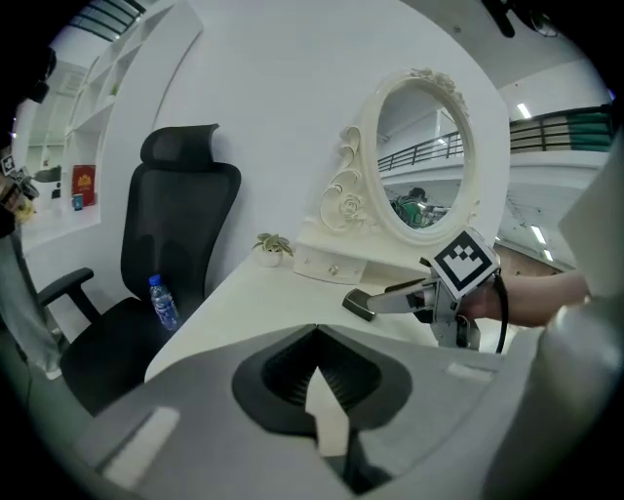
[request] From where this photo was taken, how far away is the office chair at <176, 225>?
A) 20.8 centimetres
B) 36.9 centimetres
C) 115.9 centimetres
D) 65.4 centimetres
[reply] B) 36.9 centimetres
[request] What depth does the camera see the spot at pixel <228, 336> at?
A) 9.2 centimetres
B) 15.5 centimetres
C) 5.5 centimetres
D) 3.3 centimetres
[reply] B) 15.5 centimetres
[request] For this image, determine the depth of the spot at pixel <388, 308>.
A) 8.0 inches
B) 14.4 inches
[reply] A) 8.0 inches
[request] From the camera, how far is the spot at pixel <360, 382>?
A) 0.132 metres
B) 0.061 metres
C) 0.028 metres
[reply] B) 0.061 metres
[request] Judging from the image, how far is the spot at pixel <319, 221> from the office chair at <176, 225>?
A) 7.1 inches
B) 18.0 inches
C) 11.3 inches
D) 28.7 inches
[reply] B) 18.0 inches
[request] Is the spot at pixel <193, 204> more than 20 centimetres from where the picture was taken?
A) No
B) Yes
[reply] B) Yes
